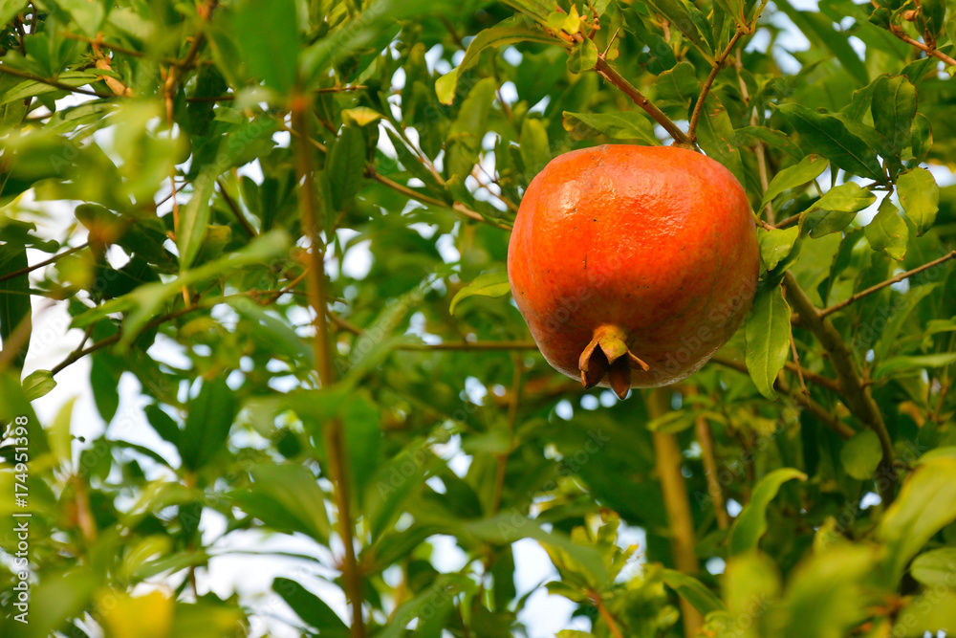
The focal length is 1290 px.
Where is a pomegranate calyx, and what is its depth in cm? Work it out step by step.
Location: (609, 360)
Edge pixels: (601, 326), (621, 398)
Apparent span = sqrt((621 - 601)**2 + (398 - 326)**2) = 75 px
True span ~ 2.7 cm
Distance = focal length * true span / apparent span = 1290 * 2.7 / 75 = 46.4 cm
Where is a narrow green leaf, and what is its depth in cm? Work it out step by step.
Location: (767, 339)
Edge pixels: (764, 395), (771, 288)
Apparent span = sqrt((771 - 764)**2 + (395 - 288)**2) = 107 px
True span ~ 3.9 cm
Distance = focal length * true span / apparent span = 1290 * 3.9 / 107 = 47.0 cm
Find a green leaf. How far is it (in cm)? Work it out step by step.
Location: (172, 288)
Edge pixels: (73, 326), (287, 236)
Apparent span = sqrt((287 - 73)**2 + (326 - 236)**2) = 232 px
True span ~ 6.3 cm
Distance = focal length * true span / apparent span = 1290 * 6.3 / 232 = 35.0 cm
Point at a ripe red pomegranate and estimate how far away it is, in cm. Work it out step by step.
Location: (632, 262)
Edge pixels: (531, 331), (743, 191)
Apparent span = sqrt((743 - 531)**2 + (331 - 191)**2) = 254 px
True span ~ 8.9 cm
Distance = focal length * true span / apparent span = 1290 * 8.9 / 254 = 45.2 cm
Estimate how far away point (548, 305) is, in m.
0.465
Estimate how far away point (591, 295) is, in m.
0.451
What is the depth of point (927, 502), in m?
0.361
